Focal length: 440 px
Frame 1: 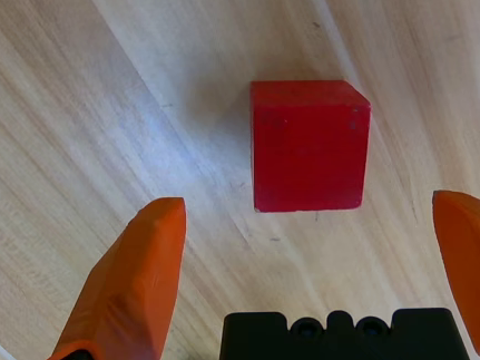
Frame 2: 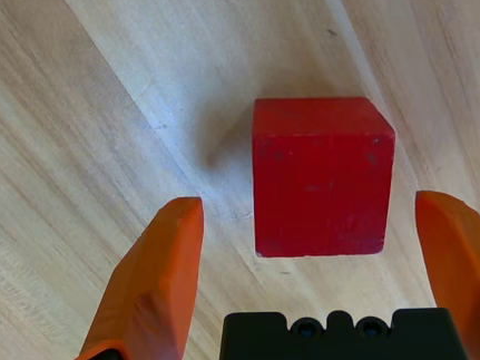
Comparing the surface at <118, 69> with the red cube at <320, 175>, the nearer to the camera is the red cube at <320, 175>.
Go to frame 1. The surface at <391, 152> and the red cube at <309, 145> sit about 6 cm from each other.
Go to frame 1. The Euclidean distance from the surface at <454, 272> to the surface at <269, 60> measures 11 cm.
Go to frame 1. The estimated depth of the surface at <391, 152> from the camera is 19 cm.
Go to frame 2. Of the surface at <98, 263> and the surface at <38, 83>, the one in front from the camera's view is the surface at <38, 83>.
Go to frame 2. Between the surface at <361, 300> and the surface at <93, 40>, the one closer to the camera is the surface at <93, 40>.
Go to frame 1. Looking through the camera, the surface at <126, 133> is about 19 cm away.
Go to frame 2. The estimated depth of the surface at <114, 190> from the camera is 17 cm.
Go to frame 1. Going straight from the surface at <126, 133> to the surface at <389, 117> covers 11 cm.
